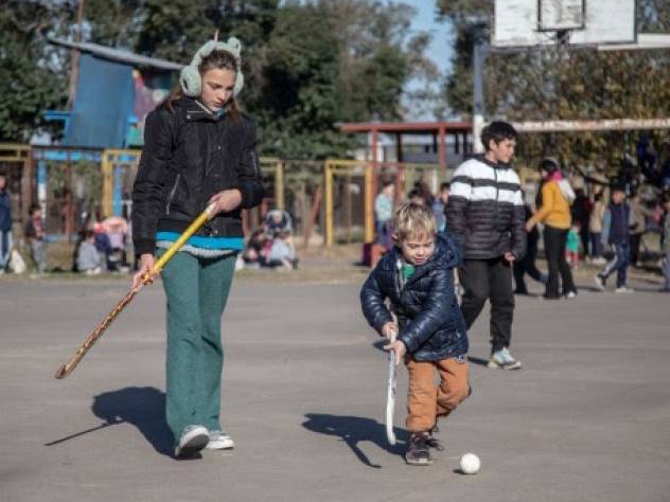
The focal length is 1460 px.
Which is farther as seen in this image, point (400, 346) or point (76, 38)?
point (76, 38)

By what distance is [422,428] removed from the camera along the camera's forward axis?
6716 millimetres

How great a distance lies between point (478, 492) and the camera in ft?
19.9

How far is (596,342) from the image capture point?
1287 cm

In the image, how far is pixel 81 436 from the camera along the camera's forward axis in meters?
7.55

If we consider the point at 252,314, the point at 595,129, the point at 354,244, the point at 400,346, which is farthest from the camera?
the point at 354,244

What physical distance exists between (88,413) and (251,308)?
27.7ft

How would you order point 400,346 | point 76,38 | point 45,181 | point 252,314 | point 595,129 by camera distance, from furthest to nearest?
point 76,38 → point 45,181 → point 595,129 → point 252,314 → point 400,346

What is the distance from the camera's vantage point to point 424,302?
268 inches

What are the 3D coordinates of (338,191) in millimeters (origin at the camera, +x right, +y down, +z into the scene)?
(92, -1486, 36223)

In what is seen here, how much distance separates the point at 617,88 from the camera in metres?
27.9

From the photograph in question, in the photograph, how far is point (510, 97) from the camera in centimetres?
3020

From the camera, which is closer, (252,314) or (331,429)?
(331,429)

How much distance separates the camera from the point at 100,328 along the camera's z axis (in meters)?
6.93

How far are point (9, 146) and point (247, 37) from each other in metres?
26.7

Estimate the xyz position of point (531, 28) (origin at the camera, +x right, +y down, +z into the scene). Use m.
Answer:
(2.87, -3.26, 21.30)

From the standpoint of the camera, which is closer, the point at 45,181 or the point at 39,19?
the point at 45,181

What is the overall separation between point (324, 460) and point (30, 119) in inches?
1669

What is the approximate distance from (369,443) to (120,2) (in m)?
48.1

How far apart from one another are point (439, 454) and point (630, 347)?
18.9 ft

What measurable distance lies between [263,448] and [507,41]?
1492 centimetres

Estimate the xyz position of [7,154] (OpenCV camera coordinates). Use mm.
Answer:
(-7288, -2161, 32553)

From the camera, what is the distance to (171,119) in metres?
6.84
